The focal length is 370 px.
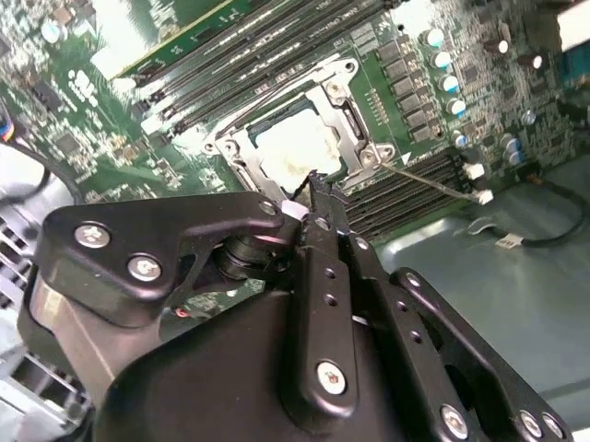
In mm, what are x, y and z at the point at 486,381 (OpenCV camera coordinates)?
(48, 40, 89)

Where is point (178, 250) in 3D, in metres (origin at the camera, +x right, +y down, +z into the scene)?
(-0.024, 0.007, 0.078)

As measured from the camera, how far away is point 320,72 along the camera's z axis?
20.0cm

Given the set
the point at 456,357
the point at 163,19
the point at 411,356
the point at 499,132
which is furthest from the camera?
the point at 499,132

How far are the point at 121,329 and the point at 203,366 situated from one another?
0.060 feet

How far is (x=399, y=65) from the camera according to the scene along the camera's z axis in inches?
7.67

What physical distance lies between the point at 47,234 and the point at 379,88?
0.609ft

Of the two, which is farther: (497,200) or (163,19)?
(497,200)

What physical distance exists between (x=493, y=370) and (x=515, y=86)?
0.589ft

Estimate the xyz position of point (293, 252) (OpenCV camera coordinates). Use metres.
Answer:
(0.000, 0.010, 0.110)

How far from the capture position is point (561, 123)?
0.714 ft

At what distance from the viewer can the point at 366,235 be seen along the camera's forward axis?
0.829 feet

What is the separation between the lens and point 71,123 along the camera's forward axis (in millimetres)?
215

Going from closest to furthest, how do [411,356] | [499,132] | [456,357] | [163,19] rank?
1. [411,356]
2. [456,357]
3. [163,19]
4. [499,132]

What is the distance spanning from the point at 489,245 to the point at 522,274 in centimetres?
3.0

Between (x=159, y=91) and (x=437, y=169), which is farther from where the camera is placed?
(x=437, y=169)

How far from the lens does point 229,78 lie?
0.201 meters

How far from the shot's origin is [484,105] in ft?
0.693

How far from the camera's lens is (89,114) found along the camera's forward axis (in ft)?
0.696

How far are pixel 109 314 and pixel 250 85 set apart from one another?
165mm

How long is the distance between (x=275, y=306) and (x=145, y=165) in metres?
0.179

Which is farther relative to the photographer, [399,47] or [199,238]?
[399,47]

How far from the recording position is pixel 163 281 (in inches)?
2.70
